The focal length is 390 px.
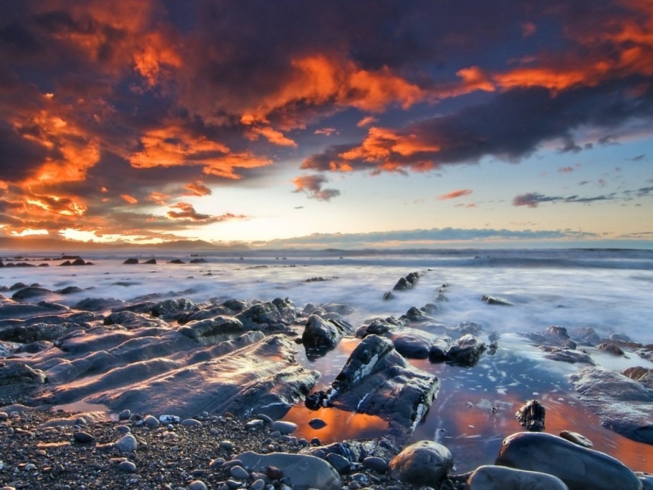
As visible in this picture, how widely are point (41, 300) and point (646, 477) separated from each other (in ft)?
47.5

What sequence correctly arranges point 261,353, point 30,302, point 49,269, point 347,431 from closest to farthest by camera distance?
1. point 347,431
2. point 261,353
3. point 30,302
4. point 49,269

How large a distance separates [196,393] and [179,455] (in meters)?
1.42

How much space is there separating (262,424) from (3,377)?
11.2ft

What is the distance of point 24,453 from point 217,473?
152cm

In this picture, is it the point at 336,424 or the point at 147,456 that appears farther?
the point at 336,424

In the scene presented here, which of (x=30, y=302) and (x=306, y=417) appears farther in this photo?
(x=30, y=302)

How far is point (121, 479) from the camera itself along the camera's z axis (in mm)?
2713

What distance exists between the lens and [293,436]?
3729 millimetres

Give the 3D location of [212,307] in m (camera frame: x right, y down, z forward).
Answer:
(-2.79, 1.54, 9.46)

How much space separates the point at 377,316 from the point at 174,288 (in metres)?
8.99

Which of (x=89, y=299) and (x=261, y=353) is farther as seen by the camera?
(x=89, y=299)

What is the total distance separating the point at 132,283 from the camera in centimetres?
1673

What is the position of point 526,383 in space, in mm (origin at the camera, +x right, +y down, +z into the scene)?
(2679, 1851, 5168)

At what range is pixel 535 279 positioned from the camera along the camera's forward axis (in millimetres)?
18016

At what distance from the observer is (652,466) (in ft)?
10.8

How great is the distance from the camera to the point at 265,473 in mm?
2838

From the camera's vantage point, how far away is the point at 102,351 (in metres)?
5.75

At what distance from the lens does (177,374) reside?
5016 mm

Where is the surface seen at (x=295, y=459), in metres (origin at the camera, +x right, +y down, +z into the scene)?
(-0.23, 1.62, 2.92)

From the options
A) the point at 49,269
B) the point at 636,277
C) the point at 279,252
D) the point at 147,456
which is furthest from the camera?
the point at 279,252

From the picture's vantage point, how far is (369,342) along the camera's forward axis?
5.19 m

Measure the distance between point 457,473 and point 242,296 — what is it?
11.3m
